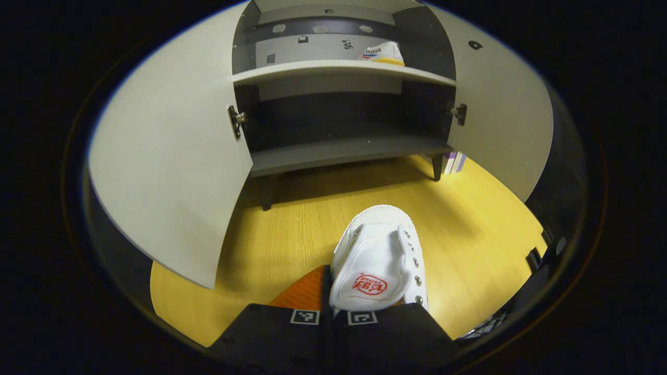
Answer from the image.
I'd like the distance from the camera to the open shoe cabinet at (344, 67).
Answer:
7.9 in
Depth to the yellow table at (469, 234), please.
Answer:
10.1 in
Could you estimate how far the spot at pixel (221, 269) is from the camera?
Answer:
8.9 in
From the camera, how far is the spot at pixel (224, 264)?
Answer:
9.3 in
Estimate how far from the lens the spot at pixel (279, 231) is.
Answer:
11.9 in
